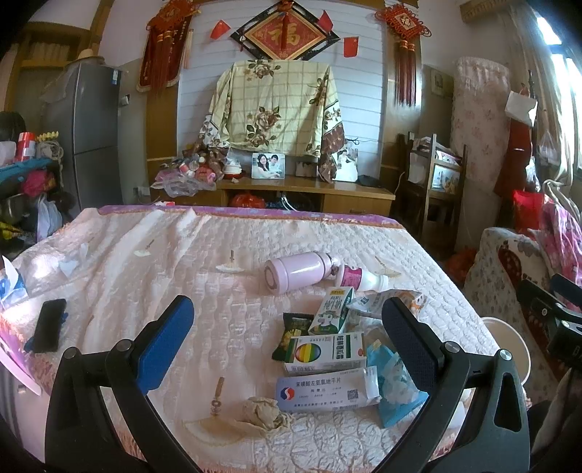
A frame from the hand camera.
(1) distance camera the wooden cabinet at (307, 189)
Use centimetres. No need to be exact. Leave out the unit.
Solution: 153
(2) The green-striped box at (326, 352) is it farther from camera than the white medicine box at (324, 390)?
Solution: yep
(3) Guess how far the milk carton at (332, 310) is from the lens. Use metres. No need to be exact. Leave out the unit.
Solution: 0.34
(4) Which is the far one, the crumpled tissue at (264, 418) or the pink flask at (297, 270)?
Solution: pink flask
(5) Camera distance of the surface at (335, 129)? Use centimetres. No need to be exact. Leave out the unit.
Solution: 147
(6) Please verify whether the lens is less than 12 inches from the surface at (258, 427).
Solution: yep
